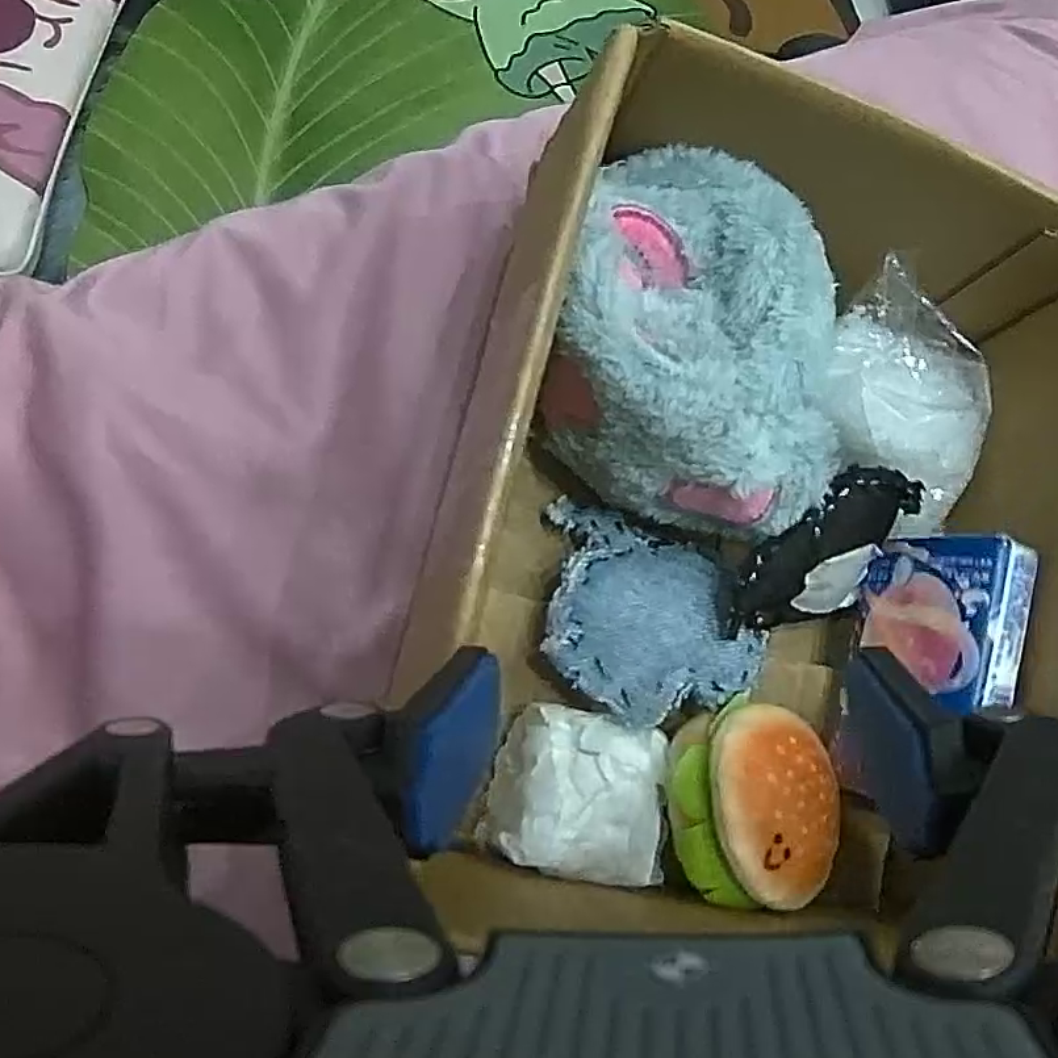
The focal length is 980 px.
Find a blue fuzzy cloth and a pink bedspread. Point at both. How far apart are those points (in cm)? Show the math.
Blue fuzzy cloth: pixel (643, 621), depth ≈ 23.8 cm
Pink bedspread: pixel (93, 452), depth ≈ 22.0 cm
Offset in the image plane ≈ 14.7 cm
Depth offset = 23.8 - 22.0 = 1.8 cm
Straight-line distance = √(offset in the image plane² + depth offset²) = √(14.7² + 1.8²) = 14.8 cm
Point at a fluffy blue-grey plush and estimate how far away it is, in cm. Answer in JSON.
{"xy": [690, 347], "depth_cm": 22.5}
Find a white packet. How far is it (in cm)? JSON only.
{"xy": [573, 785], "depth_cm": 22.2}
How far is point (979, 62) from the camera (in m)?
0.374
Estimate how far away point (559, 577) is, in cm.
26.0
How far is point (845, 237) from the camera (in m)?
0.271
